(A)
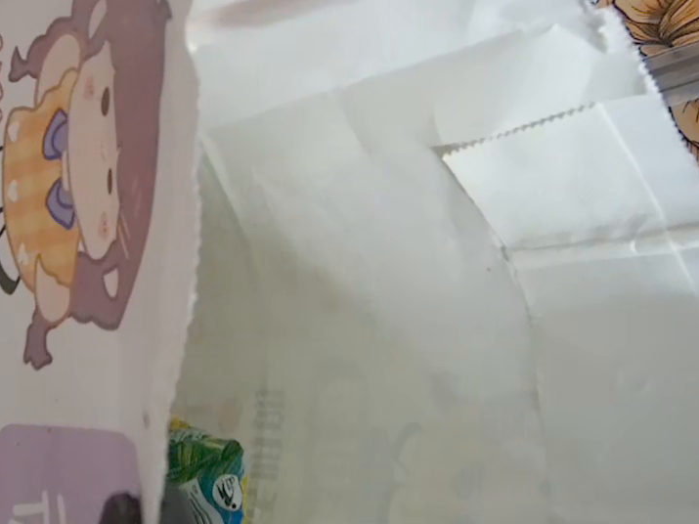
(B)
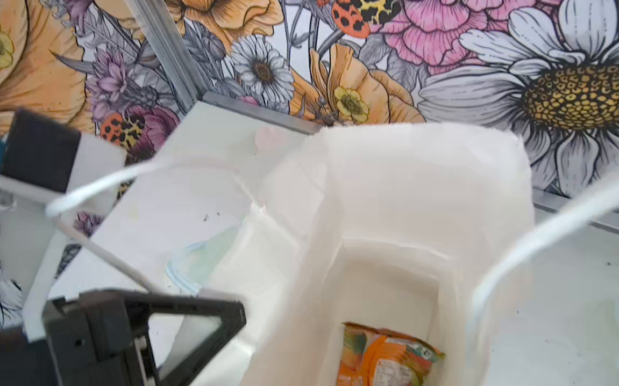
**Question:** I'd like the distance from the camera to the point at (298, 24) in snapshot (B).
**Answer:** The depth is 54.7 cm.

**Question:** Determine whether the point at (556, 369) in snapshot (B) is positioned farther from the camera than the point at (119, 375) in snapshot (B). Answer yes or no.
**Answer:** yes

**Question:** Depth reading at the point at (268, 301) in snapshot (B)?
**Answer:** Around 23.8 cm.

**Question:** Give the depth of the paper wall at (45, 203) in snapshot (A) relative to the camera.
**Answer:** It's roughly 12.5 cm from the lens.

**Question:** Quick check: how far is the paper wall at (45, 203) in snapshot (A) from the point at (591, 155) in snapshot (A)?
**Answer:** Just about 16.7 cm.

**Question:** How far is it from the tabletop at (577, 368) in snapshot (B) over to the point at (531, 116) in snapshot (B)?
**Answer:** About 26.9 cm, straight-line.

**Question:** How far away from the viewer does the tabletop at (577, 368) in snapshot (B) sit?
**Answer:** Close to 36.7 cm.

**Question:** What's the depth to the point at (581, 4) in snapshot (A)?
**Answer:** 18.3 cm, roughly.

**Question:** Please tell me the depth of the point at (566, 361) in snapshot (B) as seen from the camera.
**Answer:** The point at (566, 361) in snapshot (B) sits about 37.3 cm away.

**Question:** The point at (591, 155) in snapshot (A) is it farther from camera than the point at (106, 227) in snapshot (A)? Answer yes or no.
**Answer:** yes

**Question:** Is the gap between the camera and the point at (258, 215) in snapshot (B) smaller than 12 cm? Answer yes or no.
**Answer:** no

